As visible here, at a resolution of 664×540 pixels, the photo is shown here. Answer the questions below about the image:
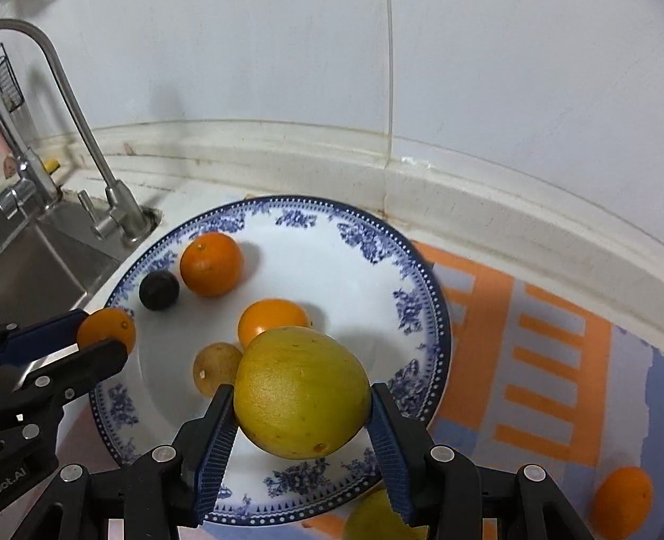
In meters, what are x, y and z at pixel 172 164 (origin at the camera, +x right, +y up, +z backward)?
(-0.168, 0.118, -0.311)

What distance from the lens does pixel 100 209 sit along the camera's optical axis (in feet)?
1.06

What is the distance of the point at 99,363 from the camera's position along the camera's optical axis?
11.3 centimetres

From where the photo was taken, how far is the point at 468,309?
188 millimetres

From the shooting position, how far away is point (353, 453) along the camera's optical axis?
12.9 centimetres

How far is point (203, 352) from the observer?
14.8 cm

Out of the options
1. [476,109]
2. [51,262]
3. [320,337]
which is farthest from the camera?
[51,262]

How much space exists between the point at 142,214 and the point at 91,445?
0.22m

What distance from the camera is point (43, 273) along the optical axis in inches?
10.65

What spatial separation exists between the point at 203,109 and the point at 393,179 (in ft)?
0.60

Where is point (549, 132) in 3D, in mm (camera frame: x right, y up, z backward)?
(134, 87, -155)

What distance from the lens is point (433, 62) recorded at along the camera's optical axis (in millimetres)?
162

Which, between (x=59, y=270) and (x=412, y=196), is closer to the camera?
(x=412, y=196)

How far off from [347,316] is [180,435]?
123 mm

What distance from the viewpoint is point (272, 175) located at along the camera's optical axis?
268 millimetres

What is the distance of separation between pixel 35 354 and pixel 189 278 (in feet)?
0.34

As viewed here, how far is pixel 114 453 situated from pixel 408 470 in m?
0.15

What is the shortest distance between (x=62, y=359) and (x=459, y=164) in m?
0.25

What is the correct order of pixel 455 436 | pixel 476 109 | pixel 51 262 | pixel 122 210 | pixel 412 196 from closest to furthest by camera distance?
pixel 455 436 < pixel 476 109 < pixel 412 196 < pixel 122 210 < pixel 51 262

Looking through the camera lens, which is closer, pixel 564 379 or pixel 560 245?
pixel 564 379

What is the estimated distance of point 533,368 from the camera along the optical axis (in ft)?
0.52

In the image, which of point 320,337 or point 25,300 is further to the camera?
point 25,300

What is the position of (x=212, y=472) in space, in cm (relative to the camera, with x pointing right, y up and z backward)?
(-3.1, -5.3, -7.1)
